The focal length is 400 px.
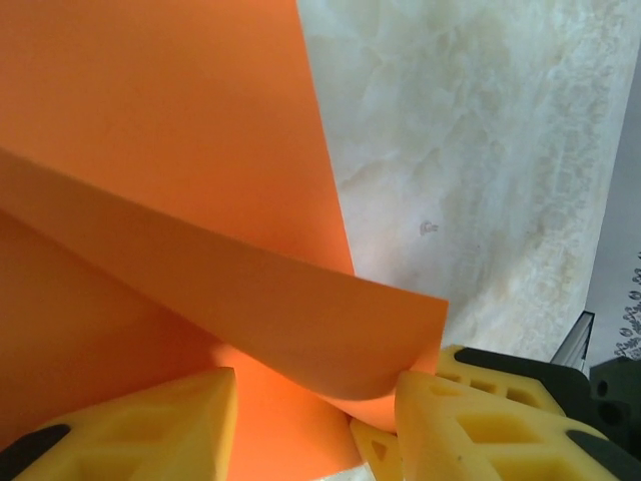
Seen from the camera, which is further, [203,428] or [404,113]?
[404,113]

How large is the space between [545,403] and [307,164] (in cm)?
8.8

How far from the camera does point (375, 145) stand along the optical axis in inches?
4.84

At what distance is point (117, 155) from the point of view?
0.07m

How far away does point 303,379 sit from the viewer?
88 millimetres

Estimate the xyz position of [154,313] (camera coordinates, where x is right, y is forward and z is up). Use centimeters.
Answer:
(-3.0, 7.5, -1.3)

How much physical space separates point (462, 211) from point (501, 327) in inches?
4.80

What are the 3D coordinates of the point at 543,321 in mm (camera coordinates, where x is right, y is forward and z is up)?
(205, 349, -69)

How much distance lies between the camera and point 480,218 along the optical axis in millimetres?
196

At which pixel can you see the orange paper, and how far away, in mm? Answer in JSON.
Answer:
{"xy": [150, 150], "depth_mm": 72}

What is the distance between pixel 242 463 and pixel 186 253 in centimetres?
6.8

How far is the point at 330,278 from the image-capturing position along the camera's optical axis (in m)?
0.08

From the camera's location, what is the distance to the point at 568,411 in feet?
0.33

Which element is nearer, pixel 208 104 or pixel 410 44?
pixel 208 104

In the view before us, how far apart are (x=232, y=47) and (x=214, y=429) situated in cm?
7.6

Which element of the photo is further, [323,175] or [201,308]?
[323,175]

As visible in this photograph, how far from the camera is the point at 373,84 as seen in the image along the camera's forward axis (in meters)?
0.12

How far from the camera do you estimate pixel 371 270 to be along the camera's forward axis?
136 mm
